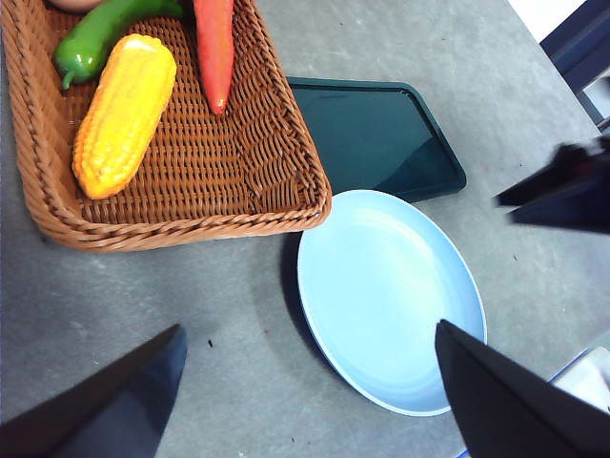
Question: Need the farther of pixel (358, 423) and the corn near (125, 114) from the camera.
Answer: pixel (358, 423)

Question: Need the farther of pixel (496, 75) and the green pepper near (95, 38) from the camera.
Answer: pixel (496, 75)

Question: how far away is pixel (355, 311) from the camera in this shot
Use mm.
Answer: ~368 millimeters

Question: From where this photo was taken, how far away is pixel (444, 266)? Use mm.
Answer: ~437 millimeters

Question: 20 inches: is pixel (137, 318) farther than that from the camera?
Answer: no

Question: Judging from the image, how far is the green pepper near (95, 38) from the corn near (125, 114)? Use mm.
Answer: ~83 millimeters

